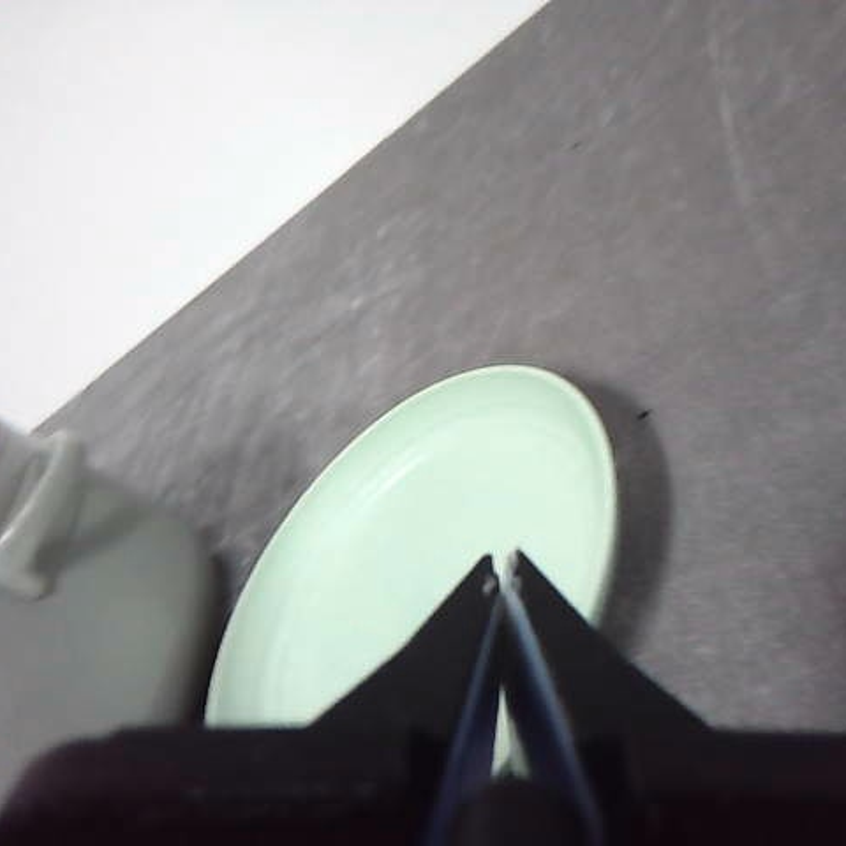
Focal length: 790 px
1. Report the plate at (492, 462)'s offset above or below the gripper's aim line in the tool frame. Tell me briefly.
Shift 6.7 cm down.
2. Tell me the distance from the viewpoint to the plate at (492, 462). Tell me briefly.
33.8 cm from the camera.
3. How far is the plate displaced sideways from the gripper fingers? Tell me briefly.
About 0.4 cm left, I think.
